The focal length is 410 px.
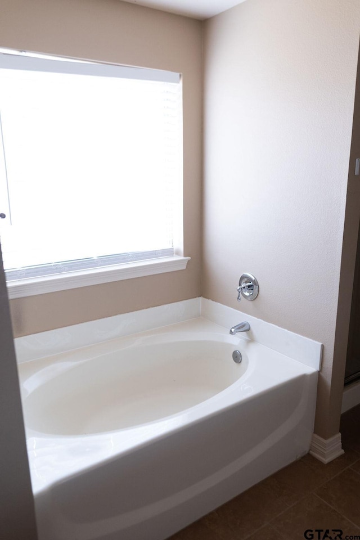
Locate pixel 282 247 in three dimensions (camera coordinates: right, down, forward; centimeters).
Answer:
(53, -12, 216)

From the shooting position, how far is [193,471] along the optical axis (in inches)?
65.6

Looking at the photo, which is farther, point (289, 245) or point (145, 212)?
point (145, 212)

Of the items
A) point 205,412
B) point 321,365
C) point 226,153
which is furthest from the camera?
point 226,153

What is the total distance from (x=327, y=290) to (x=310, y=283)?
3.8 inches

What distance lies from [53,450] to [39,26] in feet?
6.04

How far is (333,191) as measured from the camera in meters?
1.86

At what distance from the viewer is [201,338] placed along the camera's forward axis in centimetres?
251

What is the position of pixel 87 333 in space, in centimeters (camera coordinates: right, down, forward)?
(-53, 36, 236)

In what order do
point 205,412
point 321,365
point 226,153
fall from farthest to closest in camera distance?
point 226,153, point 321,365, point 205,412

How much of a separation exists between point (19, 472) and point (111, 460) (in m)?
0.40

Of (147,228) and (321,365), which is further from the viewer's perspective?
(147,228)

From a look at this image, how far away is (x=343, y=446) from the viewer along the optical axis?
85.6 inches

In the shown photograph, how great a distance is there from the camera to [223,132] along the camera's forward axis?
7.98 ft

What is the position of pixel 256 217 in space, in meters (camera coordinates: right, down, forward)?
(0.42, -0.29, 2.29)

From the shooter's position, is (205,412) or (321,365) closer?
(205,412)

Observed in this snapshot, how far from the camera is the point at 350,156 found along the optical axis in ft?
5.85

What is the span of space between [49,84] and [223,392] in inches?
67.3

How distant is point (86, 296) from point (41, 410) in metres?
0.64

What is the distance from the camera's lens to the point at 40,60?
77.4 inches

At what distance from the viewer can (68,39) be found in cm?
202

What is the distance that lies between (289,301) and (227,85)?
4.14 feet

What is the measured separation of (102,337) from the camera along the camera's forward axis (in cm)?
241
